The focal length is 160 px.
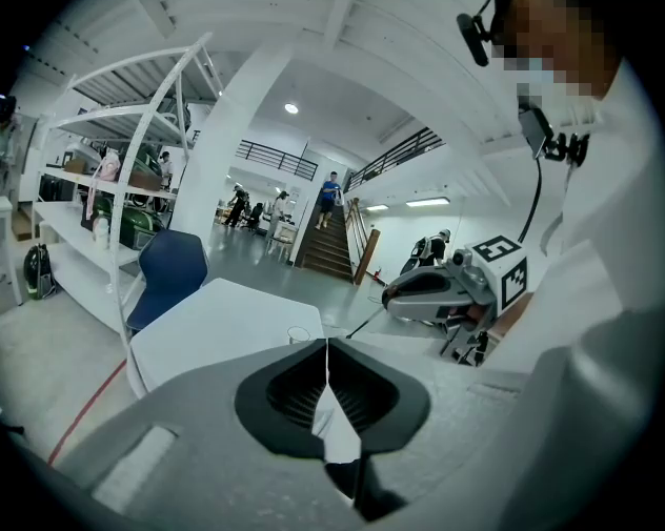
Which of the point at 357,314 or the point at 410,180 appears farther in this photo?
the point at 410,180

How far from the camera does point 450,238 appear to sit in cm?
280.7

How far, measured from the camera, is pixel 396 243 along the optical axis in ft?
13.982

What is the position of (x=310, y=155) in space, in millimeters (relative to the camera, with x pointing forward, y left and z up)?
(5428, 844, 4332)

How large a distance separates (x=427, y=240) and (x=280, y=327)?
8.522 ft

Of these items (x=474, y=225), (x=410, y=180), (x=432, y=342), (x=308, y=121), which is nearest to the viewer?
(x=432, y=342)

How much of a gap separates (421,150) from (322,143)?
4360 millimetres

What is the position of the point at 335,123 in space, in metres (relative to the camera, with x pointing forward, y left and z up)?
(4.777, -0.101, 5.367)

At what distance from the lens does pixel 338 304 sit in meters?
2.201

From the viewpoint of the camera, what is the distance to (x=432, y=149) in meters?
1.888

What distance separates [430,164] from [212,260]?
3.896 meters

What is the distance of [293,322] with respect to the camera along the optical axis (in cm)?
72.5

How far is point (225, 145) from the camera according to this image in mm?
852

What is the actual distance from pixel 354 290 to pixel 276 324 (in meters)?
2.435

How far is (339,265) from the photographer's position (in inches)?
144.68

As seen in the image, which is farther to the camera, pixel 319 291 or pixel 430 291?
pixel 319 291

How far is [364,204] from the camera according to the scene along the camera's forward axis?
516.8cm

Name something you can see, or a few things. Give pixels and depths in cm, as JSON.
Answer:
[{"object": "stairway", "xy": [327, 247], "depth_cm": 381.8}, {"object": "cup", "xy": [299, 335], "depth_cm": 50.4}]
